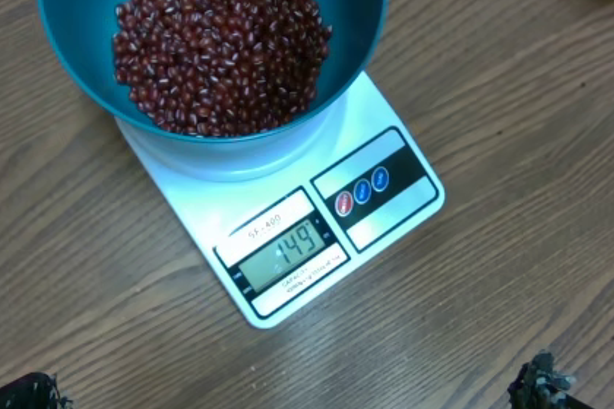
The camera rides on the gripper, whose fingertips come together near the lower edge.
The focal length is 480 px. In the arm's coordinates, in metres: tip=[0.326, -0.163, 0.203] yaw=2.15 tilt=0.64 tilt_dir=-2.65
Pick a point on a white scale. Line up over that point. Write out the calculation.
White scale: at (391, 123)
Spot straight below the gripper: (266, 346)
Gap right in the image ≈ 0.076 m
Gap up in the image ≈ 0.142 m
Image right, in the arm's axes = (cos(yaw), sin(yaw)) = (cos(2.15), sin(2.15)) = (-0.547, 0.837)
Image up, in the arm's axes = (-sin(yaw), cos(yaw)) = (-0.837, -0.547)
Move = gap right × image right + gap up × image up = 0.076 × (-0.547, 0.837) + 0.142 × (-0.837, -0.547) = (-0.160, -0.014) m
Target = tip + move = (0.326, -0.163) + (-0.160, -0.014) = (0.166, -0.177) m
Length of the move = √((-0.160)² + (-0.014)²) = 0.161 m
Already lined up (within 0.02 m)? 0.161 ≥ 0.02, so no
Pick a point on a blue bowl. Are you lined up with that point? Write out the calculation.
Blue bowl: at (62, 12)
Spot straight below the gripper: (266, 346)
Gap right in the image ≈ -0.105 m
Gap up in the image ≈ 0.162 m
Image right, in the arm's axes = (cos(yaw), sin(yaw)) = (cos(2.15), sin(2.15)) = (-0.547, 0.837)
Image up, in the arm's axes = (-sin(yaw), cos(yaw)) = (-0.837, -0.547)
Move = gap right × image right + gap up × image up = -0.105 × (-0.547, 0.837) + 0.162 × (-0.837, -0.547) = (-0.078, -0.176) m
Target = tip + move = (0.326, -0.163) + (-0.078, -0.176) = (0.248, -0.339) m
Length of the move = √((-0.078)² + (-0.176)²) = 0.193 m
Lined up (within 0.02 m)? 0.193 ≥ 0.02, so no
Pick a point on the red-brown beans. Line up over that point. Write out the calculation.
Red-brown beans: at (217, 50)
Spot straight below the gripper: (266, 346)
Gap right in the image ≈ -0.032 m
Gap up in the image ≈ 0.162 m
Image right, in the arm's axes = (cos(yaw), sin(yaw)) = (cos(2.15), sin(2.15)) = (-0.547, 0.837)
Image up, in the arm's axes = (-sin(yaw), cos(yaw)) = (-0.837, -0.547)
Move = gap right × image right + gap up × image up = -0.032 × (-0.547, 0.837) + 0.162 × (-0.837, -0.547) = (-0.118, -0.115) m
Target = tip + move = (0.326, -0.163) + (-0.118, -0.115) = (0.208, -0.278) m
Length of the move = √((-0.118)² + (-0.115)²) = 0.165 m
Already lined up (within 0.02 m)? 0.165 ≥ 0.02, so no
